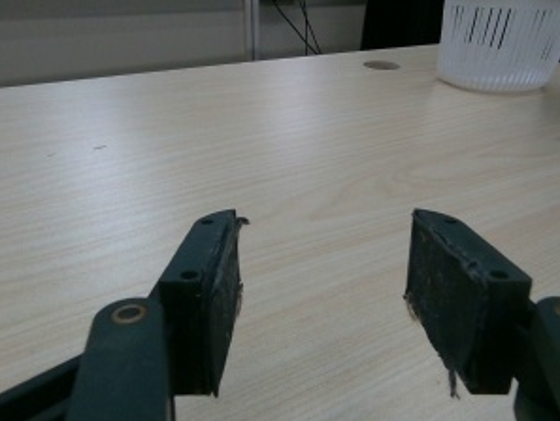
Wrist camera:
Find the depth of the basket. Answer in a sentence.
The distance from the camera to the basket is 399 millimetres.
